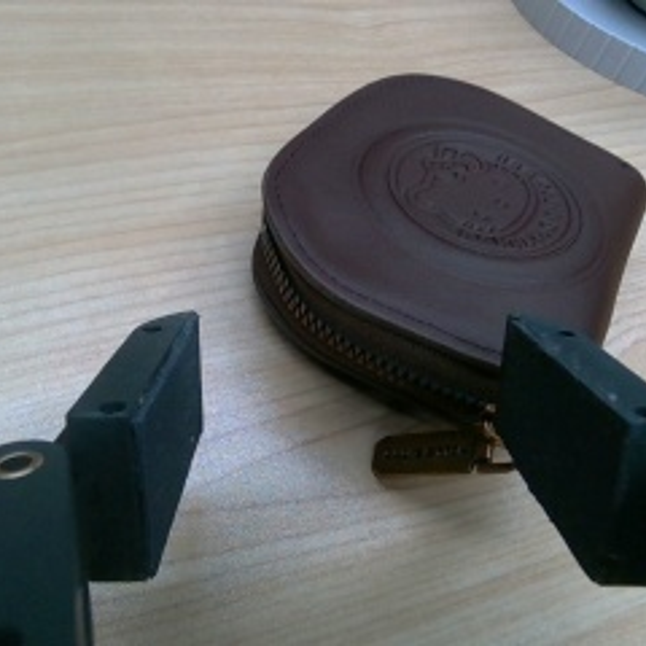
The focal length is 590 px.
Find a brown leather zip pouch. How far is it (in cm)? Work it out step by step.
Location: (453, 213)
Edges: (272, 161), (604, 327)
Apparent span = sqrt((604 - 272)**2 + (327 - 161)**2) = 371 px
True span ~ 8.5 cm
Depth = focal length * true span / apparent span = 590 * 8.5 / 371 = 13.5 cm
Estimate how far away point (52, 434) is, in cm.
12.5
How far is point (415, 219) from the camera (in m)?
0.135
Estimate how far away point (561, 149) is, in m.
0.164
